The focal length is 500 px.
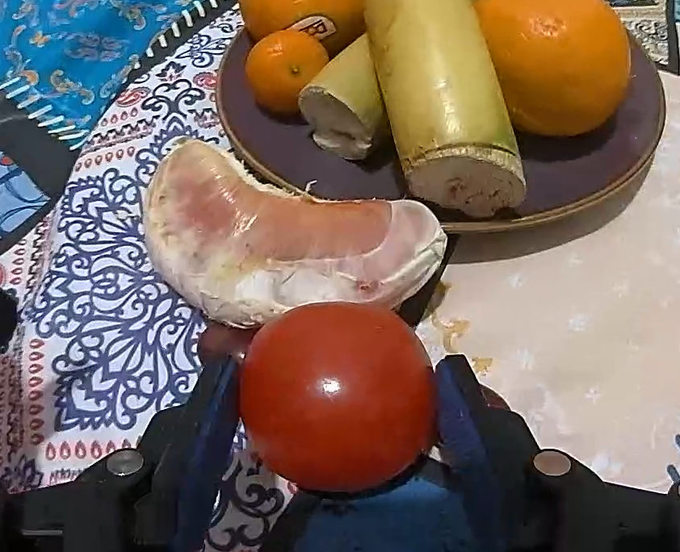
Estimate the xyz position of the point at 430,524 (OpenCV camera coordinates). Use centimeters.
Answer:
(2.4, 6.6, 12.0)

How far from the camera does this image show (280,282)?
13.4 centimetres

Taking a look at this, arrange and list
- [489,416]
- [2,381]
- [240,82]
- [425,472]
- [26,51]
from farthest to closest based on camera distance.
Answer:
[26,51]
[240,82]
[2,381]
[425,472]
[489,416]

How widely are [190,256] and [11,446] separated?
0.092 m

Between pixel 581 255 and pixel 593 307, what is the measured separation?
1.9 centimetres

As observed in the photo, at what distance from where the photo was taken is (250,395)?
0.111 metres

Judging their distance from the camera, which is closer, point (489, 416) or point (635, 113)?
point (489, 416)

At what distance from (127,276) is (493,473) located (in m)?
0.142

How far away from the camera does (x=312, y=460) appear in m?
0.104

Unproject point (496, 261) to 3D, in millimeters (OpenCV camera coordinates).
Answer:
(51, -4, 157)

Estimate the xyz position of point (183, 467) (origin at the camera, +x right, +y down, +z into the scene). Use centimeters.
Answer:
(-2.7, 3.4, 8.0)

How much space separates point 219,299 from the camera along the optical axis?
0.461ft

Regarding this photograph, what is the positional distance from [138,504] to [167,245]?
98 millimetres

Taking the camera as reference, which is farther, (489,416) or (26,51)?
(26,51)

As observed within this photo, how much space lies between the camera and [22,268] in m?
0.180

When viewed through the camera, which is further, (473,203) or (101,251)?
(101,251)

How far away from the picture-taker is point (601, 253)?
155 millimetres

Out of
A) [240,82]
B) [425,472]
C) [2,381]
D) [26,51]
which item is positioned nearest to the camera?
[425,472]

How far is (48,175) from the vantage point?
0.683 feet

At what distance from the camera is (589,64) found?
13.8cm

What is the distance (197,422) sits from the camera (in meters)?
0.091

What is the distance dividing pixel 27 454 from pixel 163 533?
0.100 metres

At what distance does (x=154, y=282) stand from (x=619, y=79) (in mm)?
179
